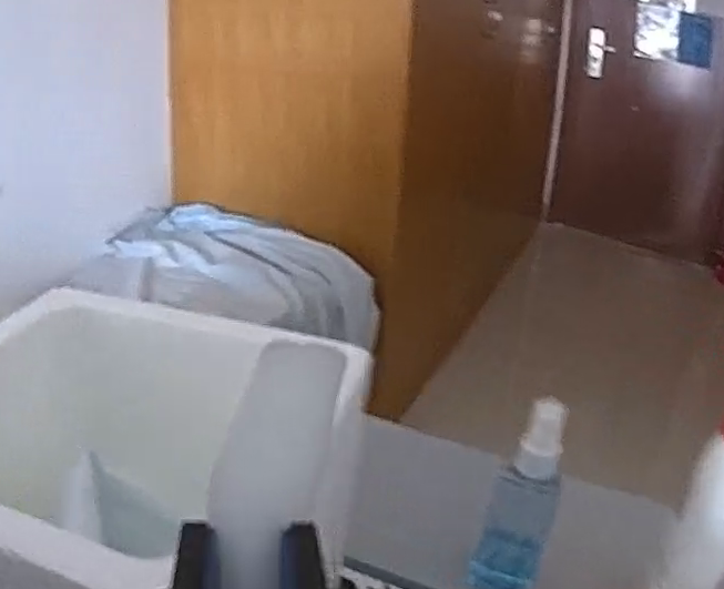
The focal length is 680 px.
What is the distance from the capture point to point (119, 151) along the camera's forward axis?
1.428 meters

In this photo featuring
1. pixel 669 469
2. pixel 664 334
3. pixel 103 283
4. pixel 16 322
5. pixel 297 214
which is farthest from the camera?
pixel 664 334

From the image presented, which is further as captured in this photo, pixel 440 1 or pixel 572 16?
pixel 572 16

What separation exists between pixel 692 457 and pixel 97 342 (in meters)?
1.955

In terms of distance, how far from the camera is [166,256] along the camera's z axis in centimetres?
143.2

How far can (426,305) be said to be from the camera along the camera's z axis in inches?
71.56

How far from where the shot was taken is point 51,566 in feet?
0.558

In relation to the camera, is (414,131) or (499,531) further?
(414,131)

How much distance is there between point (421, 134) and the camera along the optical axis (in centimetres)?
146.8

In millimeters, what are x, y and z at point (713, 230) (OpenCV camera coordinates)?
(1968, -396, 3415)

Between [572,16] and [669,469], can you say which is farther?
[572,16]

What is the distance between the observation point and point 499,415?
1960 mm

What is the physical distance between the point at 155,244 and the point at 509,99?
55.47 inches

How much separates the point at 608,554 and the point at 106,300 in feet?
1.177

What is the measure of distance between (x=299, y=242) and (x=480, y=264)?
3.502 feet

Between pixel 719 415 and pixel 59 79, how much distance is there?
218.0 centimetres

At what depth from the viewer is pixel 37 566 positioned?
17.0 cm

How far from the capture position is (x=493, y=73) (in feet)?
6.631

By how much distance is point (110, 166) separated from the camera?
141.4 cm

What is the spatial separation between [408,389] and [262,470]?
1780 mm

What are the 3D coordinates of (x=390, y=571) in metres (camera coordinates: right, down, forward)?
(0.022, 0.169, 0.393)

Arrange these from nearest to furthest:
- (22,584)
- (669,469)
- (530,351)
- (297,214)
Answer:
(22,584)
(297,214)
(669,469)
(530,351)

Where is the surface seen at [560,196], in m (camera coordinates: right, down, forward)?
(1.133, -0.562, 3.724)
